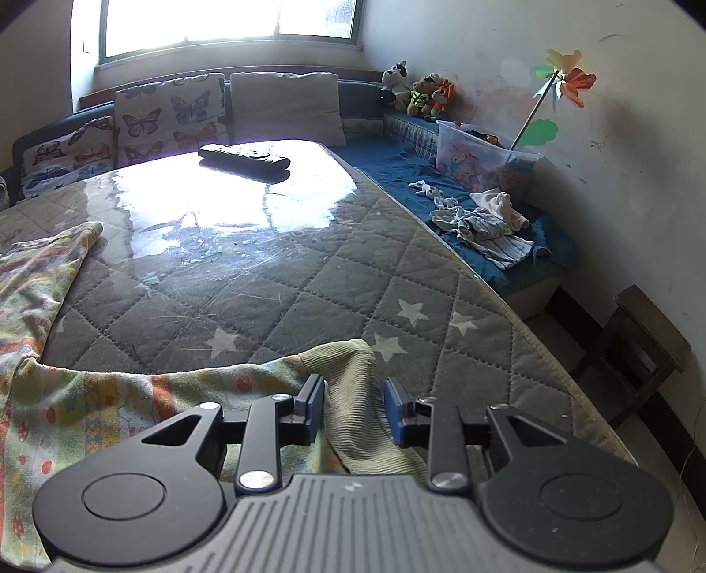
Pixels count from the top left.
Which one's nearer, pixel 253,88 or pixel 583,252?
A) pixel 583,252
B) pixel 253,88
A)
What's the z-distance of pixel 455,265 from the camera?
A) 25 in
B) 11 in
B)
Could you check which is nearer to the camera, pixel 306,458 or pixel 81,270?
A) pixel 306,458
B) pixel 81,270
A)
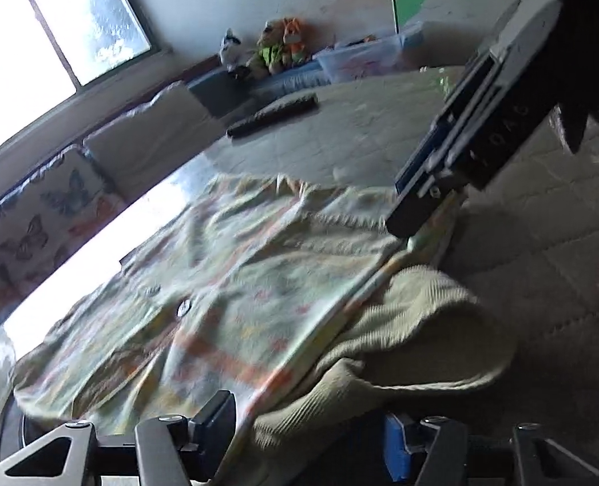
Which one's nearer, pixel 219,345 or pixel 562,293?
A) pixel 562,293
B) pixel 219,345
A)
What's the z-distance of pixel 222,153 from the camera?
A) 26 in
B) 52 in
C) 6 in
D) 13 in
A)
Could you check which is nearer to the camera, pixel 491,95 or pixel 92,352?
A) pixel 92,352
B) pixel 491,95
B)
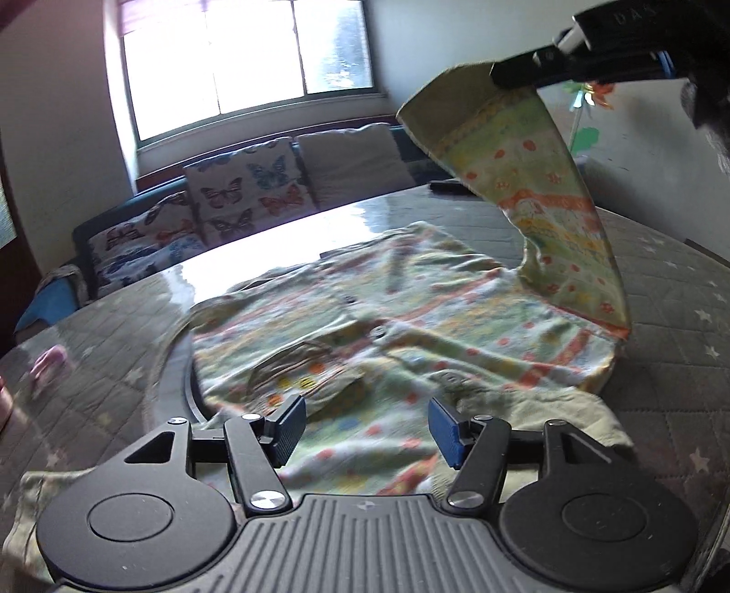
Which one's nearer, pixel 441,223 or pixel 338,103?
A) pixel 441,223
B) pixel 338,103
A)
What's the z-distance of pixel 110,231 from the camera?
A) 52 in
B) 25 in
A)
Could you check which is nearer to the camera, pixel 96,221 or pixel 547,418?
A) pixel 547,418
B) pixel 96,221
A)
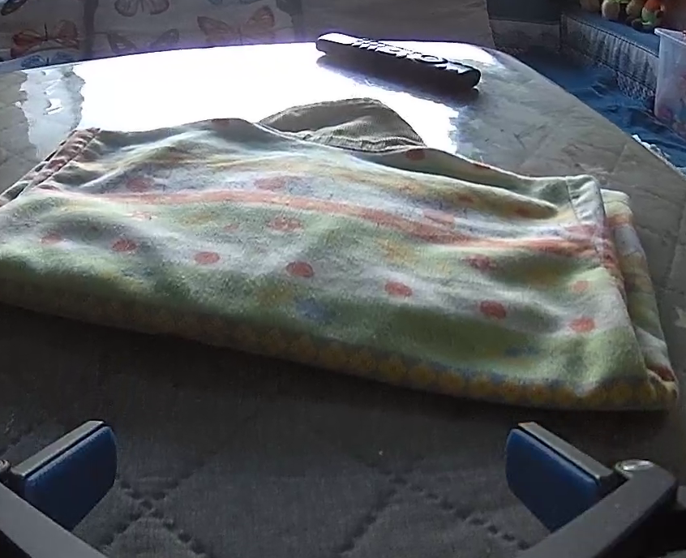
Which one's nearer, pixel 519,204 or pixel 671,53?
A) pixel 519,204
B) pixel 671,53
A)
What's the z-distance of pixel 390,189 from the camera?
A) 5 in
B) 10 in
B)
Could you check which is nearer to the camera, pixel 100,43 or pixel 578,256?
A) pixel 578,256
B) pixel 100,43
A)
